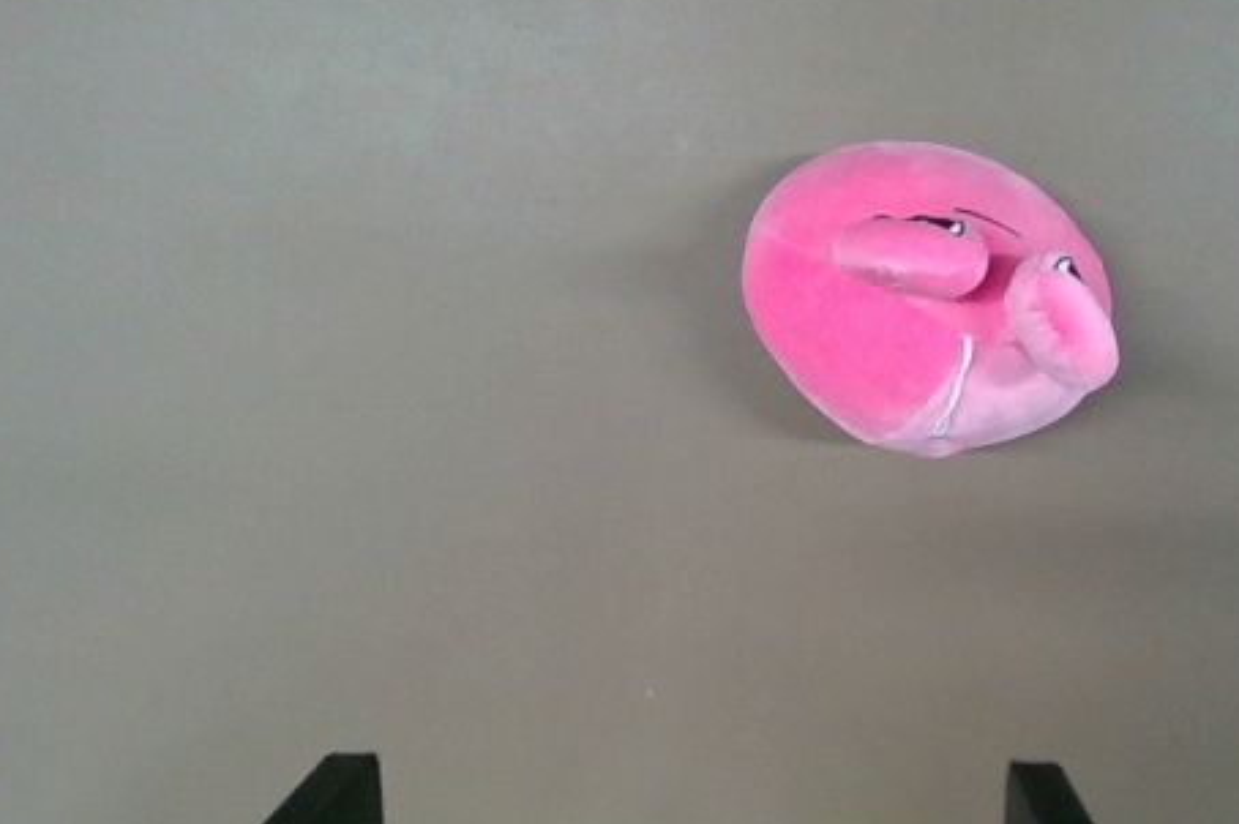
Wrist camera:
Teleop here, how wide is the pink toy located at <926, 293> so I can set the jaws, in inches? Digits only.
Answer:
6.7
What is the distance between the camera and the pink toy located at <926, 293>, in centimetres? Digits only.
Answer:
43.6
